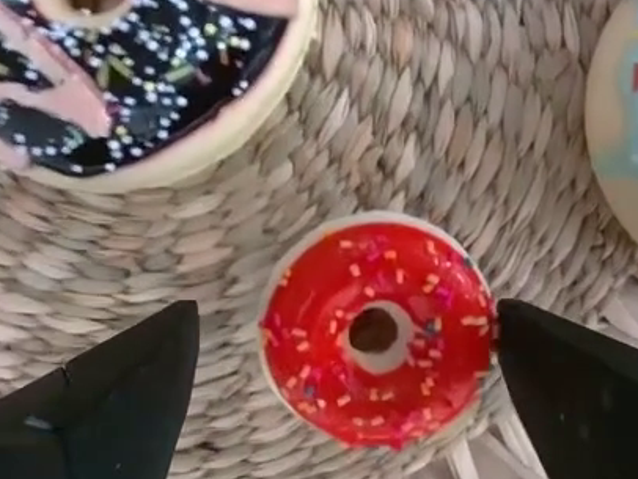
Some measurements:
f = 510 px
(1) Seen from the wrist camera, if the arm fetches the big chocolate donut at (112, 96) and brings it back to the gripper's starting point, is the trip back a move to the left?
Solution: no
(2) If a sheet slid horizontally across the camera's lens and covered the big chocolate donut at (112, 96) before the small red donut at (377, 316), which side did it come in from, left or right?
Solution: left
